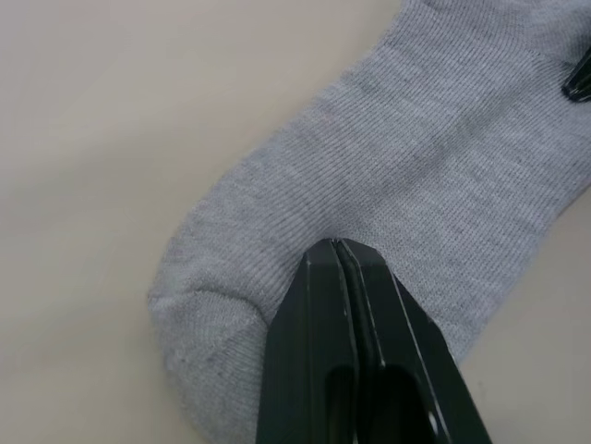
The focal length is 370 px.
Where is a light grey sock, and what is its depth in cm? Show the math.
Pixel: (441, 156)
Opposite edges: (299, 116), (490, 316)
Size in the image = √((490 − 299)² + (316 − 116)²) = 277 px
Real size ≈ 7.3 cm
Distance from the camera = focal length × real size / size in the image = 370 × 7.3 / 277 = 9.8 cm
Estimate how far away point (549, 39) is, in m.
0.111
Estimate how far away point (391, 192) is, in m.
0.095
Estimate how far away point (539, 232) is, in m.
0.098
